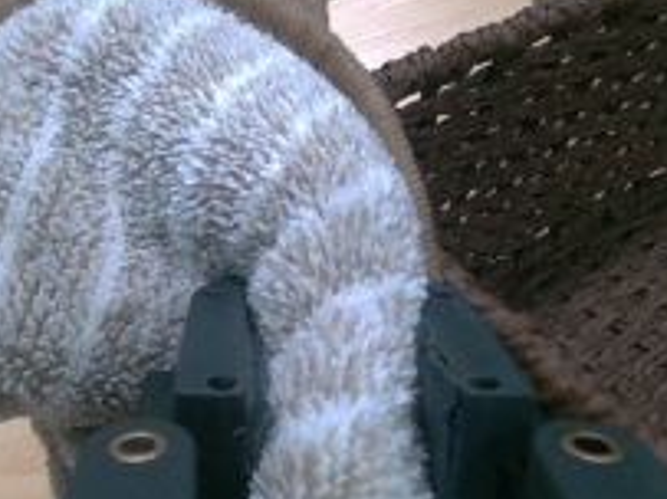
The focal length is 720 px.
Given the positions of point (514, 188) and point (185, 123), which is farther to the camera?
point (514, 188)

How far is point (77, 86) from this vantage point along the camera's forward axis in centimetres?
9.6

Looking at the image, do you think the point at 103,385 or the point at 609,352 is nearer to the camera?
the point at 103,385

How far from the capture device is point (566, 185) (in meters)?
0.284

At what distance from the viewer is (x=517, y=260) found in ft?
0.934

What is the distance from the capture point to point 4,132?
95 millimetres

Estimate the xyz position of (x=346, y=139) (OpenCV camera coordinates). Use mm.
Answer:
(1, -15, 99)

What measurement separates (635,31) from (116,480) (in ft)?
0.837

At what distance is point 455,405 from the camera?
0.079m

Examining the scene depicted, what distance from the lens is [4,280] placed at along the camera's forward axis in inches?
3.71

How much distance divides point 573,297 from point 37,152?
0.238 meters

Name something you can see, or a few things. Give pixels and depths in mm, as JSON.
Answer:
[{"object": "cloth", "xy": [126, 182], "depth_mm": 97}]

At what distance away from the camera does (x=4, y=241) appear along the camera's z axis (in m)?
0.095

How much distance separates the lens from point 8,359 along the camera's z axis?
9.6 cm

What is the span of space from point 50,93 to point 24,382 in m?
0.041

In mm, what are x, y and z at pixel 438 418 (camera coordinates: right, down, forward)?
(12, 19, 82)

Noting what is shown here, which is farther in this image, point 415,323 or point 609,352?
point 609,352
